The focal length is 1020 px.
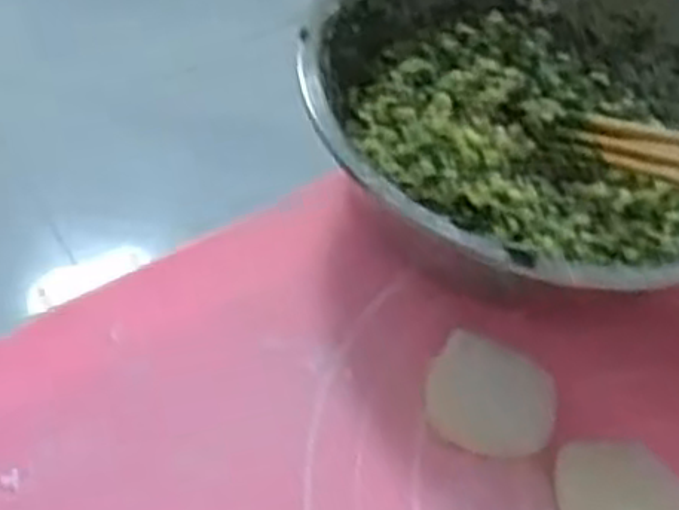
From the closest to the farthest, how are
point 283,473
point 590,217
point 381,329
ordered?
point 283,473 < point 381,329 < point 590,217

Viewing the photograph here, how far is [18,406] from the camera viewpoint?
1.618 feet

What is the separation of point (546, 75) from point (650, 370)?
185 mm

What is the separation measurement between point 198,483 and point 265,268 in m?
0.12

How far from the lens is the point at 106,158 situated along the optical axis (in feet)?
4.29

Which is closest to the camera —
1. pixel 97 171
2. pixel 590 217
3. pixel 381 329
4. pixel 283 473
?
pixel 283 473

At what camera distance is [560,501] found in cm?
49.0

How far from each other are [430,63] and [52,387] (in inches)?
11.35

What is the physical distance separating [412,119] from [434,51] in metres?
0.06

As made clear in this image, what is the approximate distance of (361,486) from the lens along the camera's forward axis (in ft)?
1.61

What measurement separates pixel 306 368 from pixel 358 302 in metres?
0.05

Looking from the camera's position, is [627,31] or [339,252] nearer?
[339,252]

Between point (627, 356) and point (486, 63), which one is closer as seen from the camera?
point (627, 356)

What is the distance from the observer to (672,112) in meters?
0.64

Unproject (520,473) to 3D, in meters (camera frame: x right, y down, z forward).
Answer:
(0.082, 0.100, 0.500)

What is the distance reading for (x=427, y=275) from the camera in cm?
55.9

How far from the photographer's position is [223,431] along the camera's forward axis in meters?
0.50

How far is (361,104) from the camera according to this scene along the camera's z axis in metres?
0.59

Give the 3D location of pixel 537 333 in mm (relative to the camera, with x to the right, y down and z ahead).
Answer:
(101, 40, 555)

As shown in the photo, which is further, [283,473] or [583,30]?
[583,30]

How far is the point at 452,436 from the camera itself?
0.51 m

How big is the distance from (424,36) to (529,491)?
0.28m

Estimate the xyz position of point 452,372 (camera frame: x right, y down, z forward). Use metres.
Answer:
(0.054, 0.057, 0.524)
